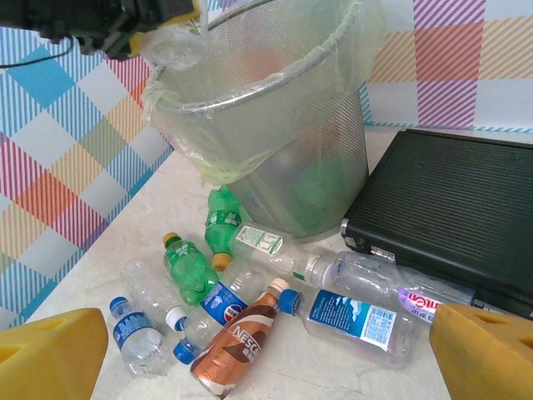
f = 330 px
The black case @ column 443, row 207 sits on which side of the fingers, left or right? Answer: right
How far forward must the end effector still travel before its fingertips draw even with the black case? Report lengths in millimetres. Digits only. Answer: 285
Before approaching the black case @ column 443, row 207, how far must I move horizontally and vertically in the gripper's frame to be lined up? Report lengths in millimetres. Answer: right by 217, down by 110
